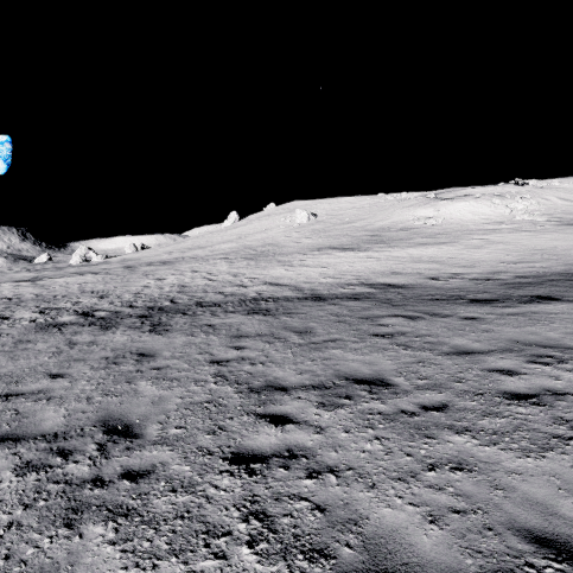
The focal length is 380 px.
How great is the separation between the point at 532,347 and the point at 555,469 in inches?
176

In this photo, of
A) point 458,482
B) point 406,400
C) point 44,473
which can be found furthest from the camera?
point 406,400

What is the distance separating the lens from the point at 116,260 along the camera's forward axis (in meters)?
65.0

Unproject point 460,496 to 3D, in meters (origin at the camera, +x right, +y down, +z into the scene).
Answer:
(1.71, 2.05, 3.80)

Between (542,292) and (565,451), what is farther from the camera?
(542,292)

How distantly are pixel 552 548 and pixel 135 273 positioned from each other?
3512cm

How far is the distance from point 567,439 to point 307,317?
8474 millimetres

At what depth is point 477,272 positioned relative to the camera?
19445 millimetres

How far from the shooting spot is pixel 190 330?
12146mm

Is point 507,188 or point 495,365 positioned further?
point 507,188

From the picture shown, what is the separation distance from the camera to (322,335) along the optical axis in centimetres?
1021

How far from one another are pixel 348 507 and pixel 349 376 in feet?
11.2

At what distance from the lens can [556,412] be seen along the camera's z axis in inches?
206

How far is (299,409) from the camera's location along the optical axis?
19.5ft

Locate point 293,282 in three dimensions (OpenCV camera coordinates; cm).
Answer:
(39, -22, 2137)

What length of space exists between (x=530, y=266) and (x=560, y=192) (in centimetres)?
3081

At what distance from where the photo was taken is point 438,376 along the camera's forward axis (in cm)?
678

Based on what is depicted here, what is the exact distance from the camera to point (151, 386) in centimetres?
751

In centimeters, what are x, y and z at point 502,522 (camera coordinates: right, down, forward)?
(191, 208, 344)

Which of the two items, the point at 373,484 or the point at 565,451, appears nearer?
the point at 373,484

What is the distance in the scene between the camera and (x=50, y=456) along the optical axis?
522 cm

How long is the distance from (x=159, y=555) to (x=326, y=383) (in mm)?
3982

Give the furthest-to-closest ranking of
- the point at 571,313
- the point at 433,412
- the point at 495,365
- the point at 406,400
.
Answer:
the point at 571,313, the point at 495,365, the point at 406,400, the point at 433,412
